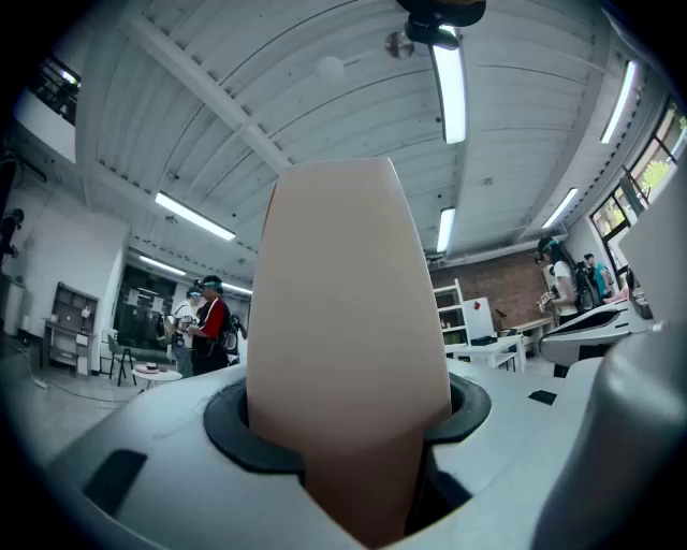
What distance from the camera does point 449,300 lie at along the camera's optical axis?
3557 millimetres

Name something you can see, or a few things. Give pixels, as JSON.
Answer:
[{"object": "board", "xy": [344, 313]}]

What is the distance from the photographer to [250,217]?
2.46 meters

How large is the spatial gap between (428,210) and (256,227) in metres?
3.08

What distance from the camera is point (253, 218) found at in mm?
2485

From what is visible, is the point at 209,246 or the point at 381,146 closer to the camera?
the point at 381,146

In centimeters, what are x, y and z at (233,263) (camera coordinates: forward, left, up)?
(395.7, 314.9, 29.6)

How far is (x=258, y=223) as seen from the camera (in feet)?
8.61

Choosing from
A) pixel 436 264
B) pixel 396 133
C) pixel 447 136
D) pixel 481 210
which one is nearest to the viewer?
pixel 447 136

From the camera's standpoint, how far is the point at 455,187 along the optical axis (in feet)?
6.45

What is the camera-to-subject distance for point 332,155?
64.78 inches

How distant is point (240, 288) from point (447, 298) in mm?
6031

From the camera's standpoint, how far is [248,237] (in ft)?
9.70

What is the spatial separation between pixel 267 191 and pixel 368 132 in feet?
5.03

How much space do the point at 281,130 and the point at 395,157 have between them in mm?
1321

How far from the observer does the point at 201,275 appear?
4.25 m

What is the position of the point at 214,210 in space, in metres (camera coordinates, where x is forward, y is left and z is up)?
(2.145, 2.204, 1.065)

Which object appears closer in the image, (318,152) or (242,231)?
(318,152)
